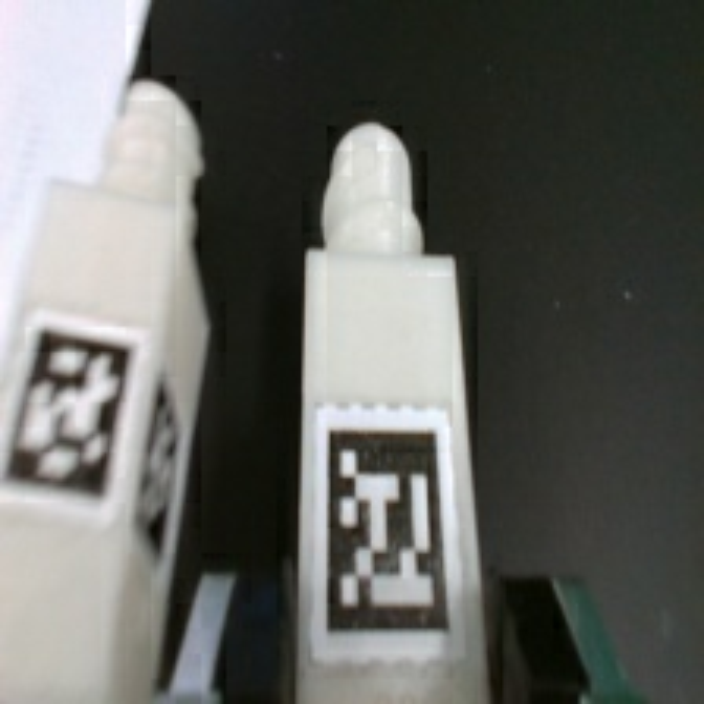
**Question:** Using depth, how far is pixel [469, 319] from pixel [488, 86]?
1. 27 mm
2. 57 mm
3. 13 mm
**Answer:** 2

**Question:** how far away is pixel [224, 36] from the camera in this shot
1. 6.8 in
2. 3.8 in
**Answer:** 1

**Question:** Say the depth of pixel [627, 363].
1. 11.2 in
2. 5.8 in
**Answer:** 2

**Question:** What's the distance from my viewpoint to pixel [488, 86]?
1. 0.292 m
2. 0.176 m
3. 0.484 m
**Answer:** 2

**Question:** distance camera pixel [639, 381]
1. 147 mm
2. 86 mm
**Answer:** 1

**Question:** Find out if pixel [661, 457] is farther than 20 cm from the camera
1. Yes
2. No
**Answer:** 2

